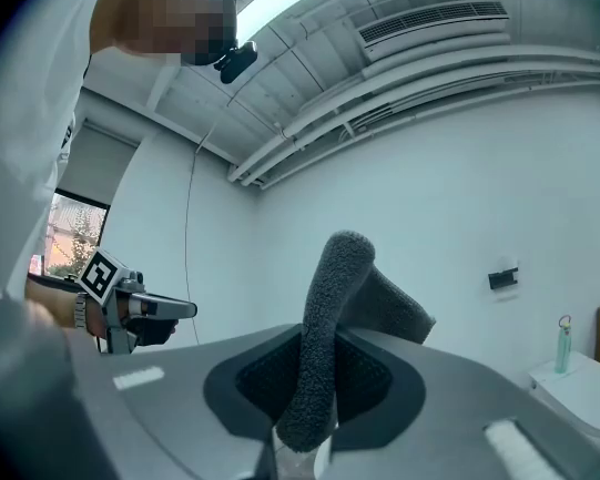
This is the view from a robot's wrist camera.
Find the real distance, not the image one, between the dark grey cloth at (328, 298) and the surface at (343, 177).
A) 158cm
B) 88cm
A) 158cm

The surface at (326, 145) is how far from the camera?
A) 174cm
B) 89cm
A) 174cm

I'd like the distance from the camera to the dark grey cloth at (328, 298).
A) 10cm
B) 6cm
A) 10cm

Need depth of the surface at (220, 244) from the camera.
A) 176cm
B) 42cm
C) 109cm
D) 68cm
A) 176cm

